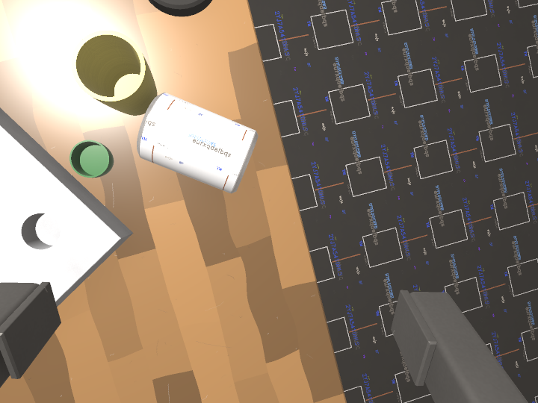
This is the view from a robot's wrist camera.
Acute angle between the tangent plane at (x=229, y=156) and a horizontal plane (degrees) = 5
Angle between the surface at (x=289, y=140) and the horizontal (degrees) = 0
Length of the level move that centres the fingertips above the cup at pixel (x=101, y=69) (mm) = 183
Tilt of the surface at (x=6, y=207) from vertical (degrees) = 90
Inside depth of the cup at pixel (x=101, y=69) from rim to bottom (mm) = 86
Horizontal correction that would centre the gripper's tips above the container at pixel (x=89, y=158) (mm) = 163
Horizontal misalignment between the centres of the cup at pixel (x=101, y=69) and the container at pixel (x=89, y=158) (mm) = 88
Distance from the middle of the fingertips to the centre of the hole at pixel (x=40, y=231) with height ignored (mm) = 185
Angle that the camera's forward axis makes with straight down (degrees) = 7
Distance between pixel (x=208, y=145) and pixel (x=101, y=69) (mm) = 141
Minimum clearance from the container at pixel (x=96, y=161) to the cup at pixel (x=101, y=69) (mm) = 40
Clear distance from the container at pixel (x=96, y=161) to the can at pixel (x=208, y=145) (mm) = 35
